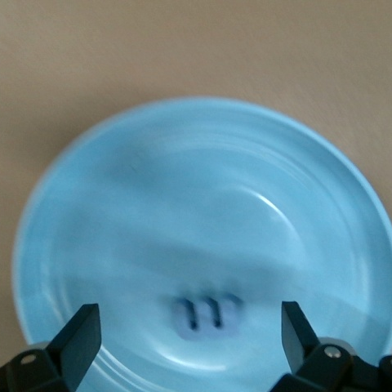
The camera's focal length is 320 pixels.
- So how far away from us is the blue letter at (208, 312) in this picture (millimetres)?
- 180 mm
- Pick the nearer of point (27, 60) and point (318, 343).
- point (318, 343)
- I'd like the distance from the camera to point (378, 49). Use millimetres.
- 152 mm
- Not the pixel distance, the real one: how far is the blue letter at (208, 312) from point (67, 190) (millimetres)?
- 103 mm
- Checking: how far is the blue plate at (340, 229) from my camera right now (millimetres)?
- 159 mm
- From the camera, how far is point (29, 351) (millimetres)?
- 112 mm
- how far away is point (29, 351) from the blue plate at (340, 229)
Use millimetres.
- 146 mm
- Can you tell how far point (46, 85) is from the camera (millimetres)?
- 174 mm
